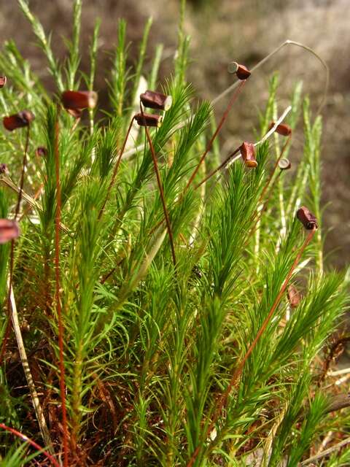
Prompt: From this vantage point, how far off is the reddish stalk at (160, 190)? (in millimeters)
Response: 114 mm

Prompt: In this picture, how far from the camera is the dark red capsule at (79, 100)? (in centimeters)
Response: 10.4 cm

